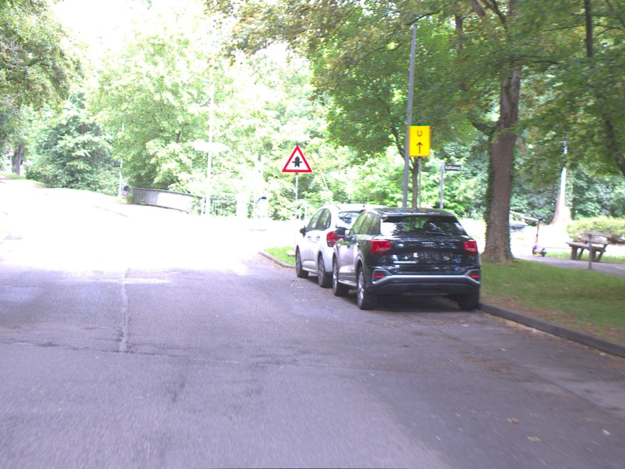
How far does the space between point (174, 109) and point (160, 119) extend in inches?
105

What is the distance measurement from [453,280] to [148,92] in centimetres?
5769

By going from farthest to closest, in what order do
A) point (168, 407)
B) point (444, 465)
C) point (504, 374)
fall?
point (504, 374) → point (168, 407) → point (444, 465)

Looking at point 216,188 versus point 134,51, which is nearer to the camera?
point 216,188

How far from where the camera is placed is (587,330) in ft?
52.7

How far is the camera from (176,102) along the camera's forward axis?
236 ft

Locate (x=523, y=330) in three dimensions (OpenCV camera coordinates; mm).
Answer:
(2717, 1229, 17298)

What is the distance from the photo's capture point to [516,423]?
979cm

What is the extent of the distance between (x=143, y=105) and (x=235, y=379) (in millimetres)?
63161

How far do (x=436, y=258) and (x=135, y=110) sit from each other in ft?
185

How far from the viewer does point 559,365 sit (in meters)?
13.3

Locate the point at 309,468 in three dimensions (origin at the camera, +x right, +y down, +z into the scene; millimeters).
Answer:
(-17, 1379, 7959)

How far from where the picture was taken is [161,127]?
75.0 metres

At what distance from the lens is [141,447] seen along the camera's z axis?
8.61 meters

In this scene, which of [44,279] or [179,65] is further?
[179,65]

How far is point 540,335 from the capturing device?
16.7m

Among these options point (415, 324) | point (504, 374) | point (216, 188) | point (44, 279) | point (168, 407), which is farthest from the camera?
point (216, 188)

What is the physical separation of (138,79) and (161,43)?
2.50 metres

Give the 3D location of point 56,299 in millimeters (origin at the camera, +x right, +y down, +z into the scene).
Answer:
(-4034, 1026, 21062)

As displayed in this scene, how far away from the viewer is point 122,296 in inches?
870

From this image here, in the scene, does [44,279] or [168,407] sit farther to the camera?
[44,279]

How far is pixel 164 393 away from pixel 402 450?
3233 millimetres

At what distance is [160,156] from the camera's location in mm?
76082
